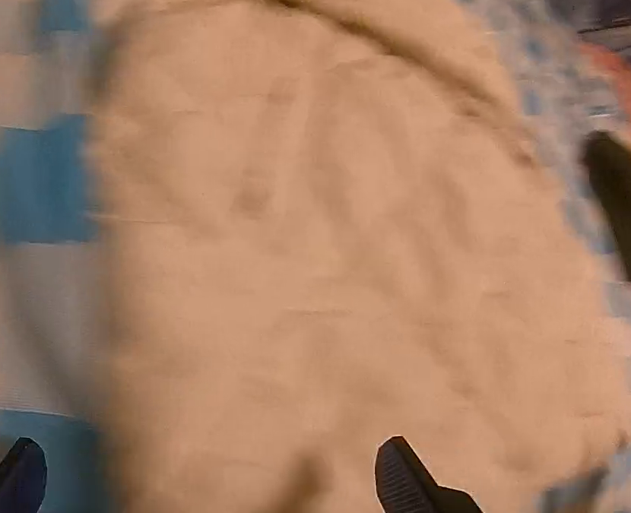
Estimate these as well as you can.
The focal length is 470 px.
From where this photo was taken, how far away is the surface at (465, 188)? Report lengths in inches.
13.7 in.
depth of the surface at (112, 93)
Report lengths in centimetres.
19.5 cm.
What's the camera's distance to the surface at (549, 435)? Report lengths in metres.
0.299 m.
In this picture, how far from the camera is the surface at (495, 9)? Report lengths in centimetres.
80.2 cm.
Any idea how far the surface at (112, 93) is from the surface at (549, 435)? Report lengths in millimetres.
350 mm.
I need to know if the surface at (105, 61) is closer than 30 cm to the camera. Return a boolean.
True
